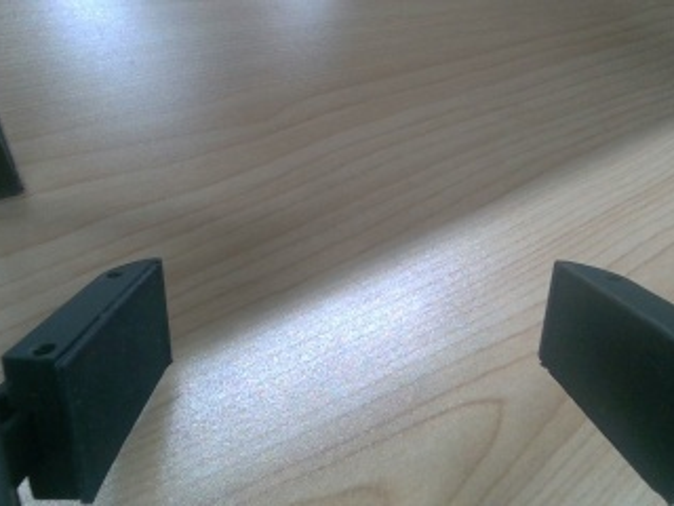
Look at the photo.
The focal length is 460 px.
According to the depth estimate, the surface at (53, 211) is 12.8 cm from the camera.
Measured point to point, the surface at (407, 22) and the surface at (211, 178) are 15.3 cm apart.
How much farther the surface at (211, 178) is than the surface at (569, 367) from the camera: 6.1 cm.
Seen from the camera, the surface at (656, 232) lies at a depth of 17.6 cm.
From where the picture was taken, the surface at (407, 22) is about 23.8 cm away.
